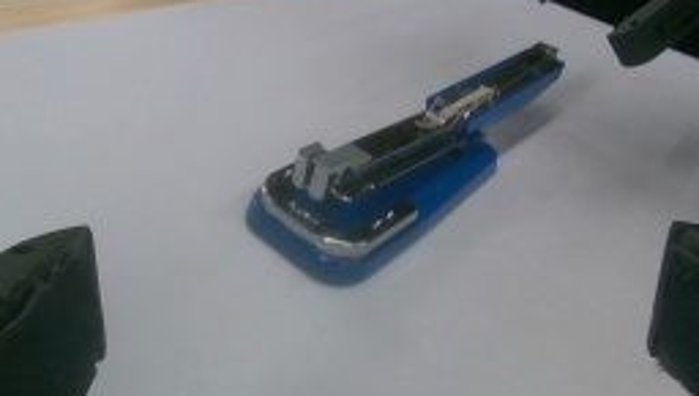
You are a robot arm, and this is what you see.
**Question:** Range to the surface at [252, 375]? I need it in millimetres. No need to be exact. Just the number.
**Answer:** 183

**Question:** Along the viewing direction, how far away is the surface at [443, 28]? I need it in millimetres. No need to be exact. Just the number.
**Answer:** 457

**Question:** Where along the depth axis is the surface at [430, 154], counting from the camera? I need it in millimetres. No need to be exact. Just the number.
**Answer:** 266

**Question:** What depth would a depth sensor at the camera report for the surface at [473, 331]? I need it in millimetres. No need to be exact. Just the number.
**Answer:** 218

